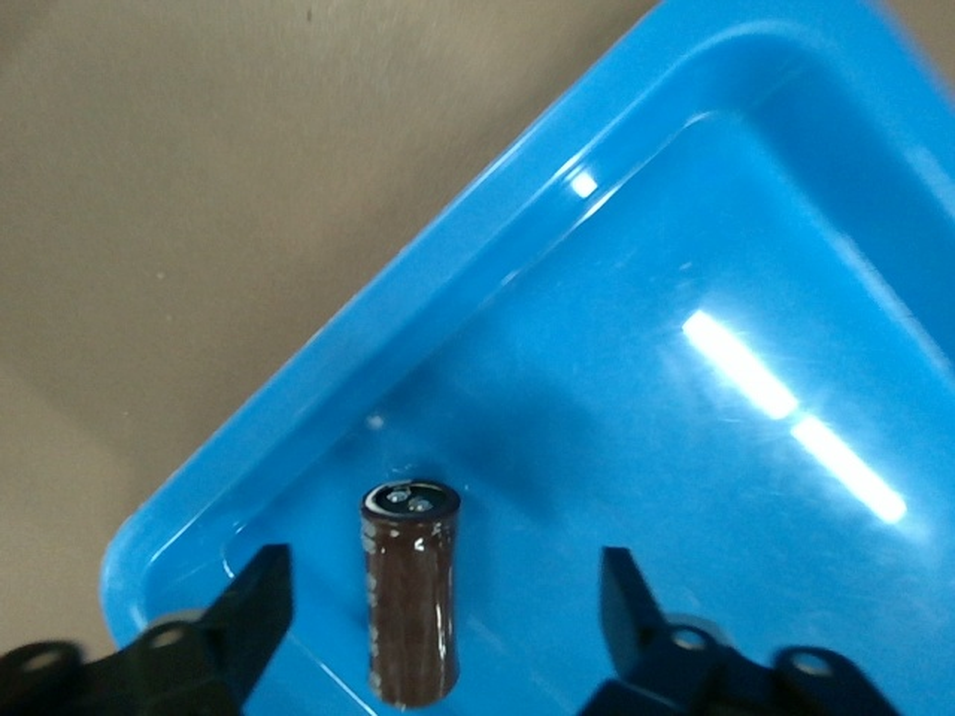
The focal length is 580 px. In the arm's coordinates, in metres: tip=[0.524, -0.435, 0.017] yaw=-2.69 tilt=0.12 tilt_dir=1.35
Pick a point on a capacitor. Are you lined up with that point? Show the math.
Capacitor: pixel (412, 589)
Going straight down, the gripper lands at: (446, 583)
Error right in the picture ≈ -0.009 m
Error up in the picture ≈ 0.001 m
Picture right, in the arm's axes = (cos(yaw), sin(yaw)) = (cos(-2.69), sin(-2.69)) = (-0.900, -0.436)
Picture up, in the arm's axes = (-sin(yaw), cos(yaw)) = (0.436, -0.900)
Move = error right × picture right + error up × picture up = -0.009 × (-0.900, -0.436) + 0.001 × (0.436, -0.900) = (0.009, 0.003) m
New position = tip + move = (0.524, -0.435) + (0.009, 0.003) = (0.533, -0.432) m
Length of the move = √(0.009² + 0.003²) = 0.009 m
Lined up (within 0.02 m)? 0.009 < 0.02, so yes
